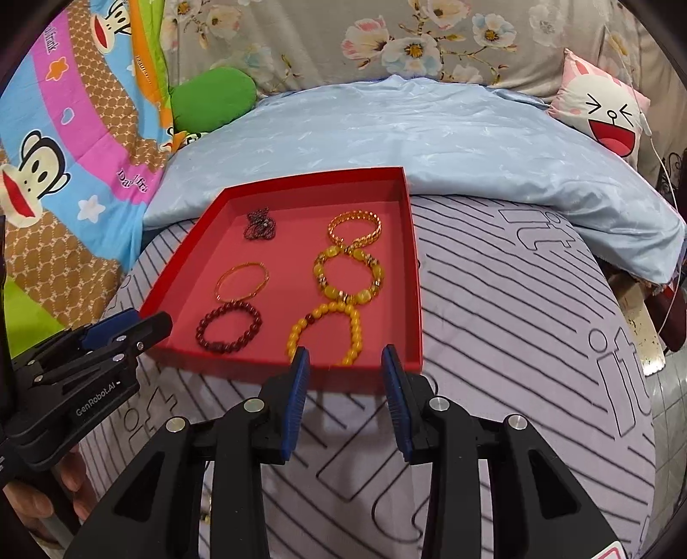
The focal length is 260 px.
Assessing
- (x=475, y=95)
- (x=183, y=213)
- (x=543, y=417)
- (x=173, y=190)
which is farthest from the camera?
(x=475, y=95)

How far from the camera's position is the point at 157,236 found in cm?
37.6

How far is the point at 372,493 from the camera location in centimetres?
12.9

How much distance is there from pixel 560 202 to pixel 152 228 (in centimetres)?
65.9

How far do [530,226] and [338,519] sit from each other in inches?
13.60

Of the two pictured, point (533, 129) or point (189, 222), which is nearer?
point (189, 222)

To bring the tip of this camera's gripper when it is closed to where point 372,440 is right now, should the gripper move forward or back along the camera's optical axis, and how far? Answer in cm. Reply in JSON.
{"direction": "forward", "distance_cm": 2.3}

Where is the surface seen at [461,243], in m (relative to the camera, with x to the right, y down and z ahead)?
(0.120, -0.047, 0.252)

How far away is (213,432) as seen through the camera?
7.0 cm

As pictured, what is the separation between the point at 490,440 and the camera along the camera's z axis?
0.07 meters

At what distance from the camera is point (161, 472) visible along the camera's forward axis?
0.04 metres

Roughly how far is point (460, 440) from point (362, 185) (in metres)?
0.30

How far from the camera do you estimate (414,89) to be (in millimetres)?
676

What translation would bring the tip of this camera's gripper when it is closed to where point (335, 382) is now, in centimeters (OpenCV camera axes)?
(-0.7, 2.1, 2.8)

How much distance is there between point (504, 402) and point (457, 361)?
4.9cm

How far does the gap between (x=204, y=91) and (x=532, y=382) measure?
1124 millimetres

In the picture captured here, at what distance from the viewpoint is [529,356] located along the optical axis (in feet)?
0.54

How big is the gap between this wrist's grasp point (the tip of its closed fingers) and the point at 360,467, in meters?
0.08

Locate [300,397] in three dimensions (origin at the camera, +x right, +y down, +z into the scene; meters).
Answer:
(-0.017, 0.042, 0.096)

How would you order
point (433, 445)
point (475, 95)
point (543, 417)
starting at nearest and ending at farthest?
point (433, 445), point (543, 417), point (475, 95)

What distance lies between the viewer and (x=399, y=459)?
141 millimetres

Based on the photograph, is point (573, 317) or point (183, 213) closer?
point (573, 317)

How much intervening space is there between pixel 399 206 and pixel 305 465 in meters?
0.28

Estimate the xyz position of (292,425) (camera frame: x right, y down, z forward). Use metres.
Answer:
(-0.017, 0.044, 0.078)

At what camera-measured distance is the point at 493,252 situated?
0.24 meters

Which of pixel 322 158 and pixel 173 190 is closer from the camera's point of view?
pixel 322 158

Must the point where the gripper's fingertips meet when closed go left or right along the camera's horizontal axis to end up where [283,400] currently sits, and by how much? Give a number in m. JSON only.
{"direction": "left", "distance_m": 0.022}
